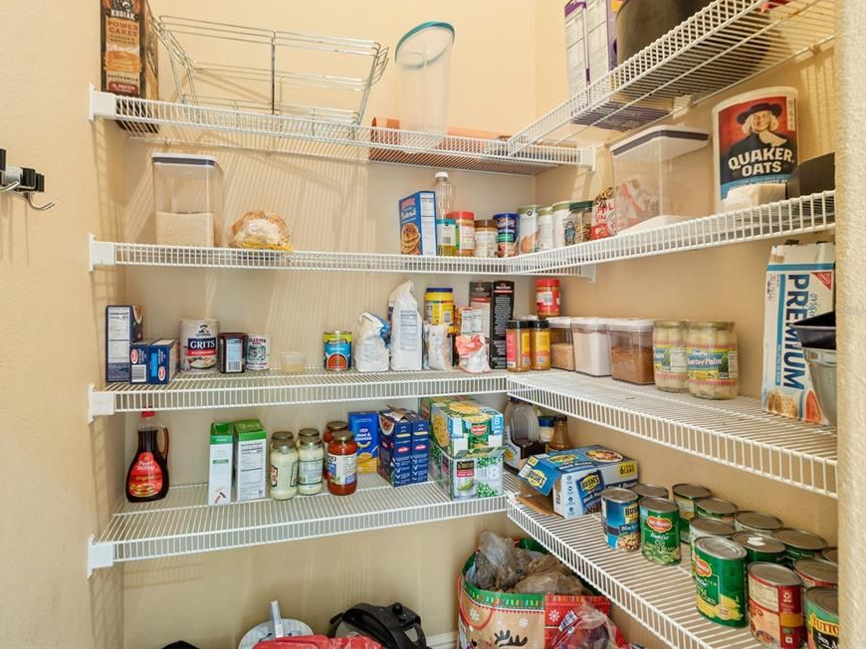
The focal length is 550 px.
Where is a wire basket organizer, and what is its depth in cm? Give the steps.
Location: (271, 69)
Edges: (169, 55), (373, 84)
Size in the image = √((373 − 169)² + (84 − 55)²) = 206 px
Physical size ≈ 40.2 cm
Depth = focal length × physical size ÷ size in the image = 550 × 40.2 ÷ 206 = 107.3 cm
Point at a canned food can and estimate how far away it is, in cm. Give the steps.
Location: (721, 579)
Edges: (714, 536), (728, 624)
Size in the image = √((728 − 714)² + (624 − 536)²) = 89 px
Physical size ≈ 11.1 cm
Depth = focal length × physical size ÷ size in the image = 550 × 11.1 ÷ 89 = 68.6 cm
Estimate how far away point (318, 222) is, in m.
1.125
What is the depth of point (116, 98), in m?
0.872
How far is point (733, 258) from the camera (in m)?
0.820
